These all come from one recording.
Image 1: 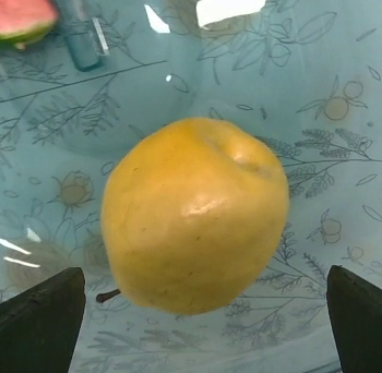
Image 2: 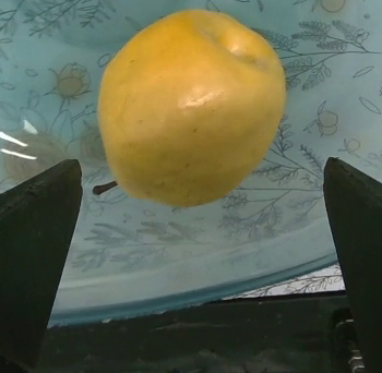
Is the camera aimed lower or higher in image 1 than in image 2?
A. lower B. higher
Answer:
B
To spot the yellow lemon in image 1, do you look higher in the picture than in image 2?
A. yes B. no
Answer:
B
